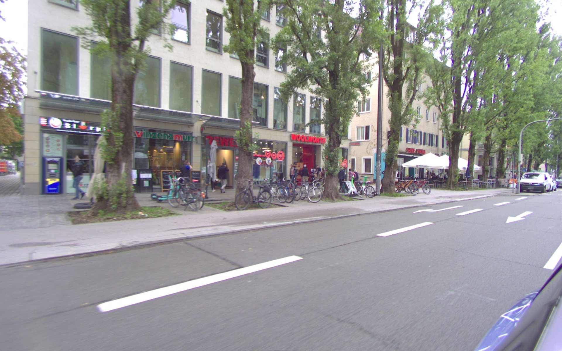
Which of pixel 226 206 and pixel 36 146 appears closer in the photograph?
pixel 226 206

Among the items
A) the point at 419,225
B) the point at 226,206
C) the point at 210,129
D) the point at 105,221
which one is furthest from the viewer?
the point at 210,129

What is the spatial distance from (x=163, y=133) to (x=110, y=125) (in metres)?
7.57

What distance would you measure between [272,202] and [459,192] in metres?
16.7

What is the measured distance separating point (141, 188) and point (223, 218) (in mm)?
9153

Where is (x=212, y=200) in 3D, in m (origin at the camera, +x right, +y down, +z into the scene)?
(-2.90, 1.23, 12.95)

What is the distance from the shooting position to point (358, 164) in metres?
34.1

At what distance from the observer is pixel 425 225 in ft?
27.6

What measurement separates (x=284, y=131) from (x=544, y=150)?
1954 inches

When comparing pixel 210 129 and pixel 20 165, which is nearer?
pixel 20 165

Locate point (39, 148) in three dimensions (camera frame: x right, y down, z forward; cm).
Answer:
(-1062, -104, 1300)

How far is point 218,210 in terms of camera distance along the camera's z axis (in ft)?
33.2

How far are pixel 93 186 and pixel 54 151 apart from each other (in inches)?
202

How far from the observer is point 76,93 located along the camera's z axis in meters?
13.8

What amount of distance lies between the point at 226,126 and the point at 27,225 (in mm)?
12792

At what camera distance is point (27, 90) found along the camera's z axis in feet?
41.7

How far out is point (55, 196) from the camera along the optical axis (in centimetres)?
1264

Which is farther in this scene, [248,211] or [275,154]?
[275,154]

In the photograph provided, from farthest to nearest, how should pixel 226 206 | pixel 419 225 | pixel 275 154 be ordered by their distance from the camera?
pixel 275 154, pixel 226 206, pixel 419 225

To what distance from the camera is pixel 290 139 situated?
2249 centimetres

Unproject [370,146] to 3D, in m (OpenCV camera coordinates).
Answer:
(10.52, -2.73, 32.84)

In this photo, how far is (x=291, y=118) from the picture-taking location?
2253 cm

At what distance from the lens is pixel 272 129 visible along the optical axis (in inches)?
839
